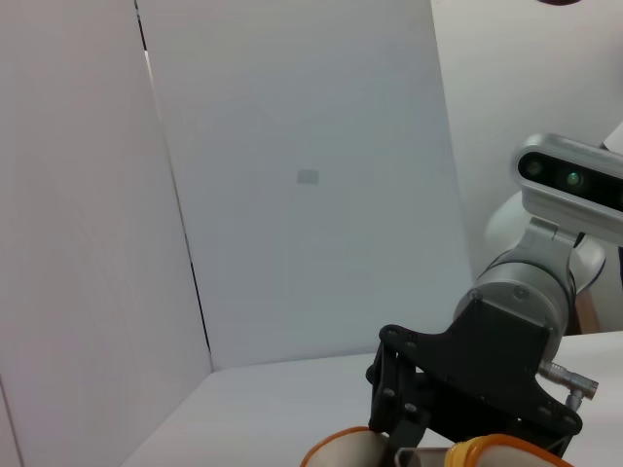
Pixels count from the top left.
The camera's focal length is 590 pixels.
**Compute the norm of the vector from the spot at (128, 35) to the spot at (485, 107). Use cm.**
127.3 cm

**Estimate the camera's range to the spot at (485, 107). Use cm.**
182.6 cm

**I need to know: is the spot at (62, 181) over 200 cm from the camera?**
no

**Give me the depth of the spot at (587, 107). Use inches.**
70.2 in

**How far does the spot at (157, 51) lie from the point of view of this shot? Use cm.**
87.4 cm

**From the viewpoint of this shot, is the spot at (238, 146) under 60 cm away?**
no

